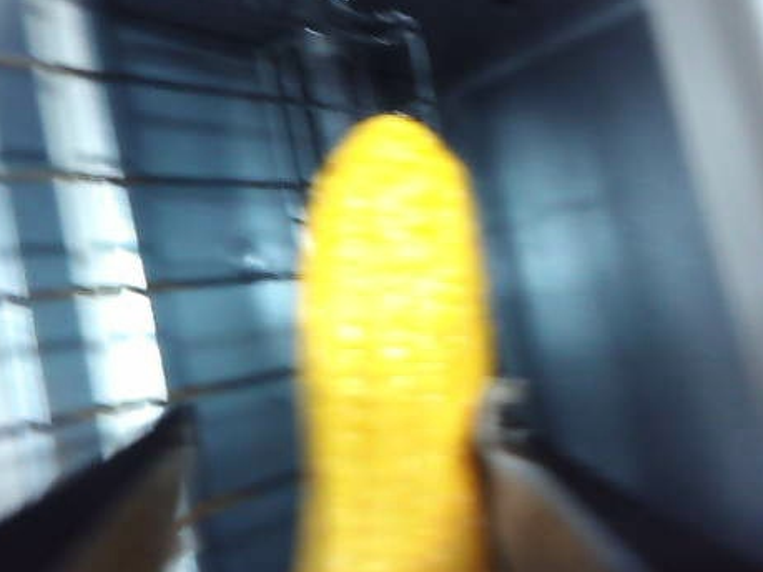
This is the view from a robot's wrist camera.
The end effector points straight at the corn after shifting 0.009 m to the right and 0.013 m up.
